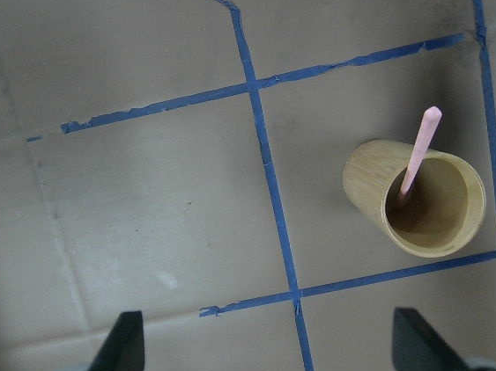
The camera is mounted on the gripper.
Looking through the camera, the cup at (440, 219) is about 0.356m away.
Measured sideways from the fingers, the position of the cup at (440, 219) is 0.166m to the right.
